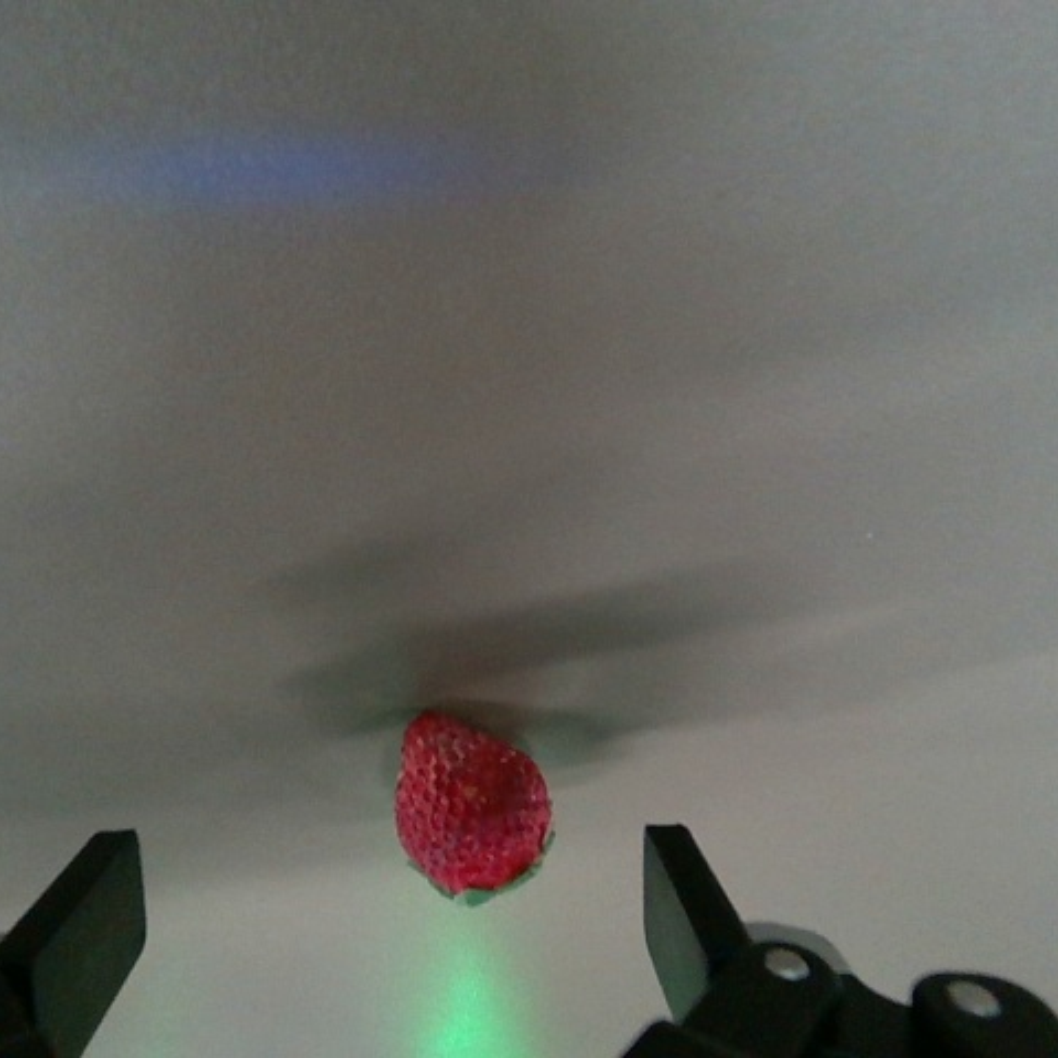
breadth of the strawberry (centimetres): 3
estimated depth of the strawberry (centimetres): 16
